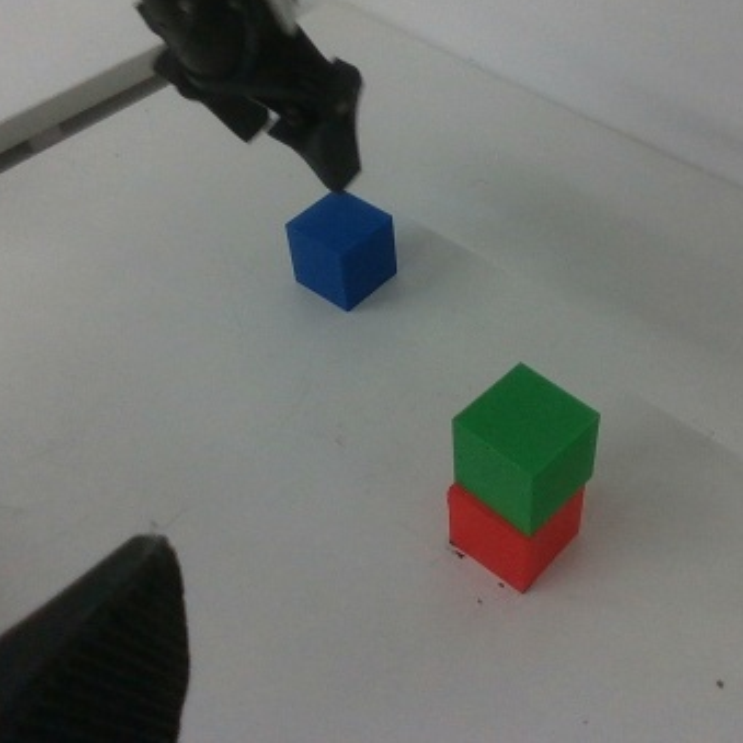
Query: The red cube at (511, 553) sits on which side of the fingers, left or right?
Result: right
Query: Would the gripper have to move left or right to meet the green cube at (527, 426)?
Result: right
